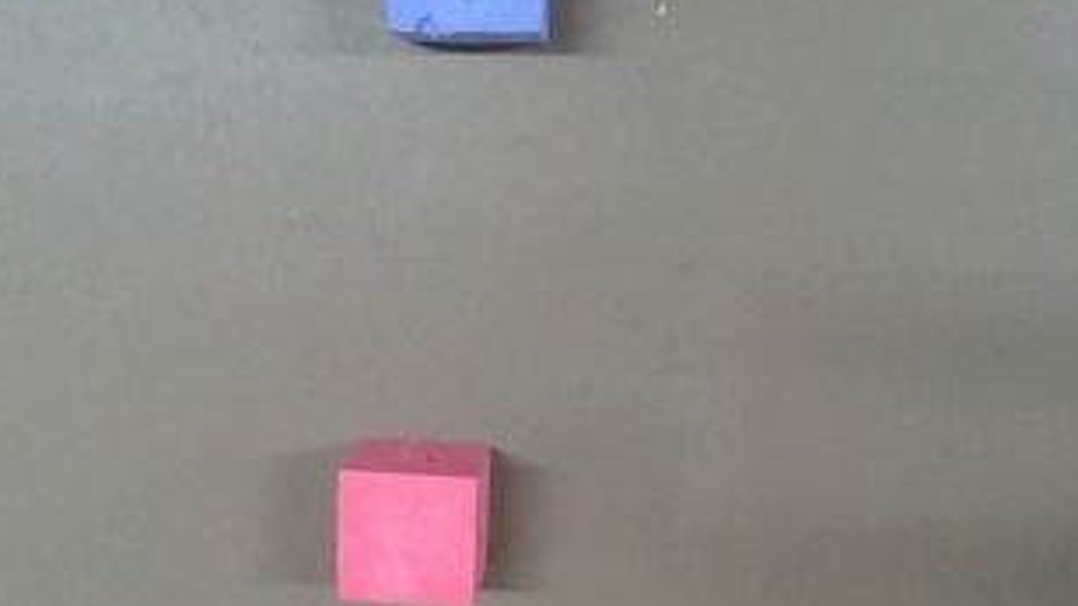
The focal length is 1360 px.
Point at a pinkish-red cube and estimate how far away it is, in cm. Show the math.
Position in the image: (411, 495)
Edges: (336, 517), (483, 527)
Span in the image = √((483 − 336)² + (527 − 517)²) = 147 px
Real span ≈ 6.3 cm
Distance = focal length × real span ÷ span in the image = 1360 × 6.3 ÷ 147 = 58.3 cm
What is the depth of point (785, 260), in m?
0.602
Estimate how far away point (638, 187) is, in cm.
59.7
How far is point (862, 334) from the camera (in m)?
0.609
